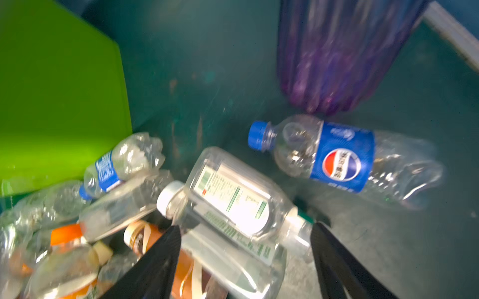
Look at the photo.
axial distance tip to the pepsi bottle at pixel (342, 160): 0.055 m.
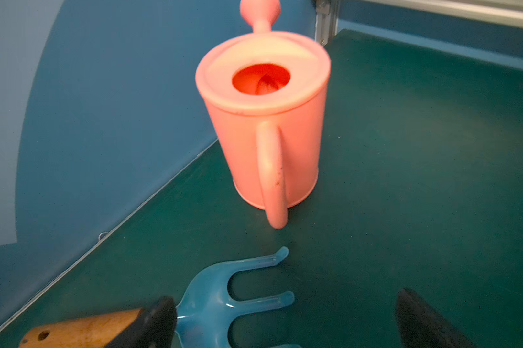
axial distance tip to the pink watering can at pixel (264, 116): 0.073 m.
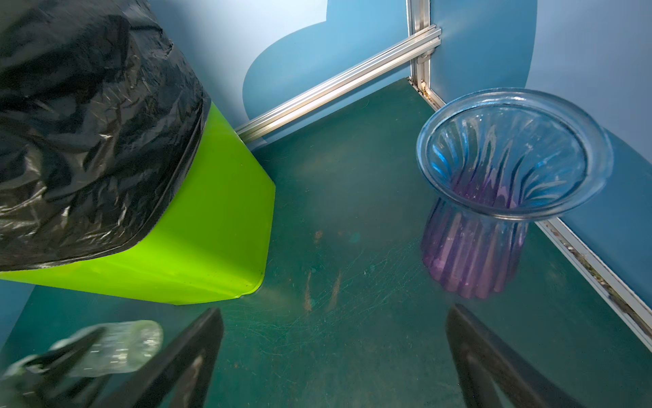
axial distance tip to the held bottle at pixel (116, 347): 0.148 m.
